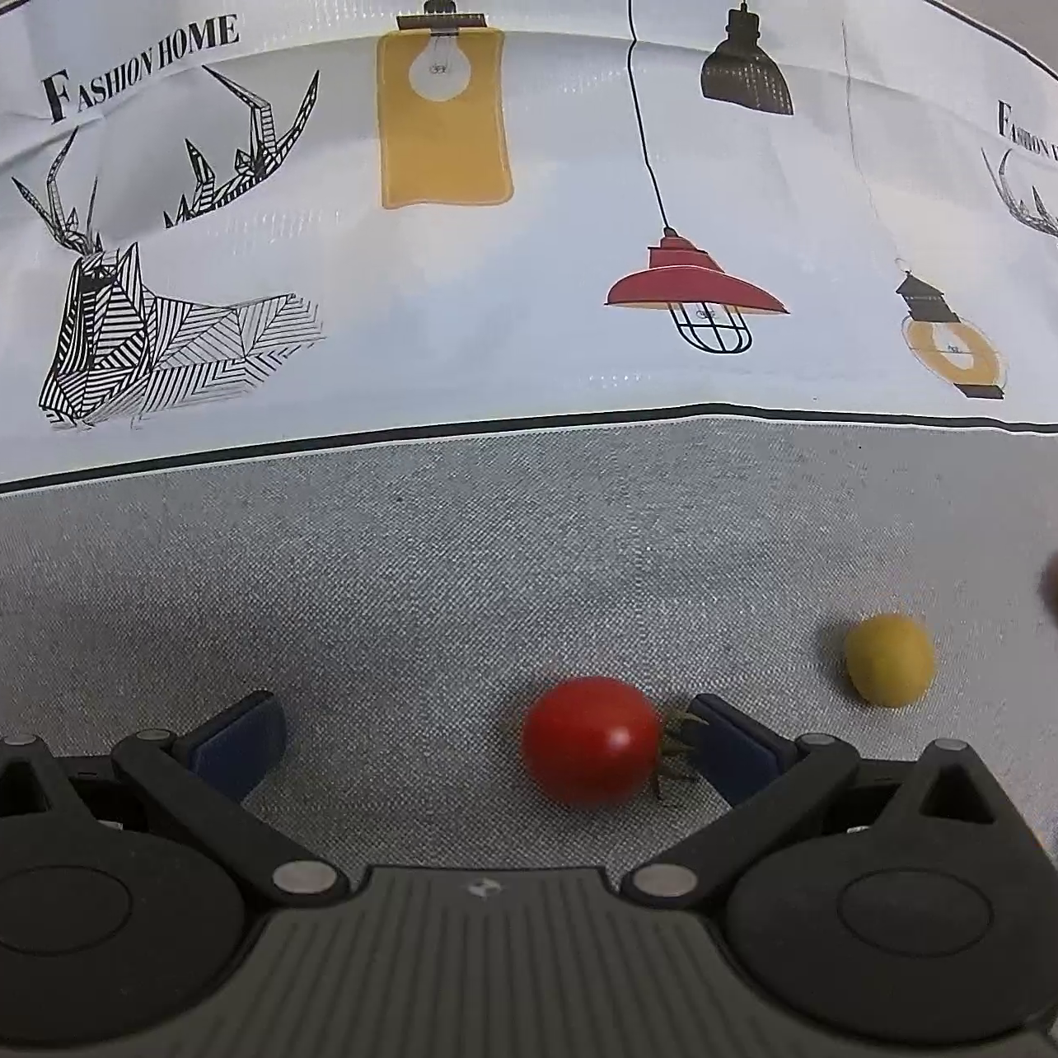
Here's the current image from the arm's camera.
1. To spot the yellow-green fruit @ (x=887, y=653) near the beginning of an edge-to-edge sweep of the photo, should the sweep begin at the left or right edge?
right
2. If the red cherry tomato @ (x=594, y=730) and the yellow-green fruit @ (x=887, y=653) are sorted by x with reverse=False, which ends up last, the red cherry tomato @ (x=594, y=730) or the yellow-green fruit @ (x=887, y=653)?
the yellow-green fruit
